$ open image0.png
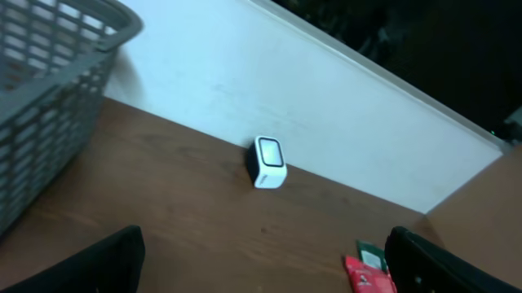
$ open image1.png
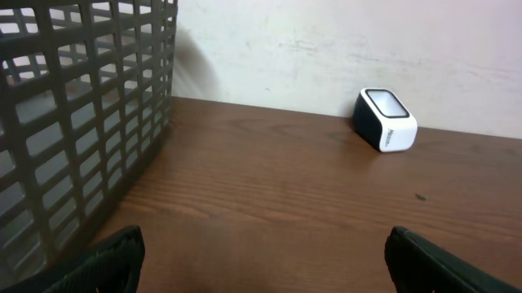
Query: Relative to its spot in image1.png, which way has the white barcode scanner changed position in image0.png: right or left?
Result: Left
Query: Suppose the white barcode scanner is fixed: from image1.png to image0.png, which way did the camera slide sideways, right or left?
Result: Right
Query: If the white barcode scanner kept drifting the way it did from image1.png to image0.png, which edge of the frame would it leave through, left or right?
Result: Left
